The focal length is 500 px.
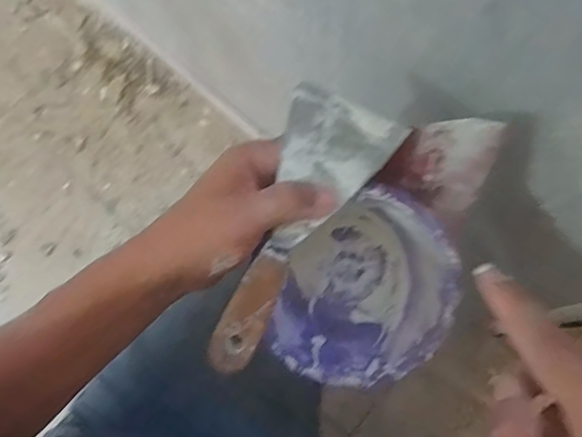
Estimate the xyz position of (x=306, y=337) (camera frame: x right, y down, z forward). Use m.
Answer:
(0.011, 0.082, 0.348)

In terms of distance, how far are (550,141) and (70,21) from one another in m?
0.933

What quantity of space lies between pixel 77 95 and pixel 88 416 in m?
0.660

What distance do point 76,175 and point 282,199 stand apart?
707 millimetres

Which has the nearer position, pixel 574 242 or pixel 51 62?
pixel 574 242

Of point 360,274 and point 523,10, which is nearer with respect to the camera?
point 523,10

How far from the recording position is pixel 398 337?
0.345 metres

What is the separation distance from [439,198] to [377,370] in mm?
119

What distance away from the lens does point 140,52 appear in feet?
3.071

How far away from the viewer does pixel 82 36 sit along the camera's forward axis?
0.955m

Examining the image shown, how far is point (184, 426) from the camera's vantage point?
43.3 centimetres

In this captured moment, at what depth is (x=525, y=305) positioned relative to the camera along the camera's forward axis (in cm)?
23.2

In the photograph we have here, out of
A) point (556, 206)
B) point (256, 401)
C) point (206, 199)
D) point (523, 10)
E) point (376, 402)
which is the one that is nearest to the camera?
point (523, 10)

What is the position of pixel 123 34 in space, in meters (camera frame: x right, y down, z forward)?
(-0.313, -0.344, 0.948)

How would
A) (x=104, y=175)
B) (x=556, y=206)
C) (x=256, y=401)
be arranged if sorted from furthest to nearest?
(x=104, y=175)
(x=256, y=401)
(x=556, y=206)

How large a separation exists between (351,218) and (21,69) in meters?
0.858

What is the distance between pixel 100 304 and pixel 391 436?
57.7 centimetres

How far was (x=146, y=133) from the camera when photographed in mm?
902

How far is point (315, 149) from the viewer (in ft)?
0.995

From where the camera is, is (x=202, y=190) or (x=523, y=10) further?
(x=202, y=190)

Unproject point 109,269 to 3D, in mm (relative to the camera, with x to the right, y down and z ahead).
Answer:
(-113, 32, 316)

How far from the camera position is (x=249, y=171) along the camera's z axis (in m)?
0.307

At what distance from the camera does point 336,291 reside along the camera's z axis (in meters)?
0.369
